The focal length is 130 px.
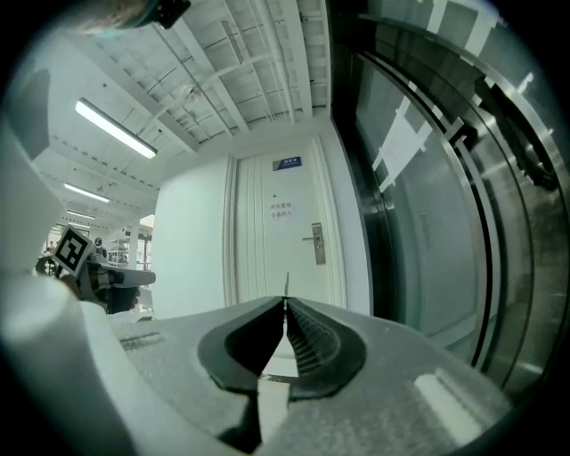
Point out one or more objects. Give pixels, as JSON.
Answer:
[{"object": "key", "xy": [286, 283]}]

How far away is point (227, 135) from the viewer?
1499 mm

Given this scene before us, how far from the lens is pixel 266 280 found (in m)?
1.042

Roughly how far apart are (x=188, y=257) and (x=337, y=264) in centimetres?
143.9

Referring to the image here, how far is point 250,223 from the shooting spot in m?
1.173

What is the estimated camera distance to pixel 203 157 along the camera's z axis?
152.8cm

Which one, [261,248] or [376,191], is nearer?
[376,191]

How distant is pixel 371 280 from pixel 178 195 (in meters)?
2.279

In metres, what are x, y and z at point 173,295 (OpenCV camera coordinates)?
(-1.302, 0.767, 1.201)

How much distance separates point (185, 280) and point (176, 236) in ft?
1.781

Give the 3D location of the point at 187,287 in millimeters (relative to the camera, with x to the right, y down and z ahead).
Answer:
(-1032, 612, 1172)

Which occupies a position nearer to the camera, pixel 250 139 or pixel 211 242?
pixel 211 242

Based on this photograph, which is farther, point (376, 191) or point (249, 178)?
point (249, 178)

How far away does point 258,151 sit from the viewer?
128.8 cm

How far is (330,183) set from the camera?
101.2cm

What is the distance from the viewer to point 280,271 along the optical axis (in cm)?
103.1

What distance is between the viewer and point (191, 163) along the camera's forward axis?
62.11 inches

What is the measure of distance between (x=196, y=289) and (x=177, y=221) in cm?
85.7
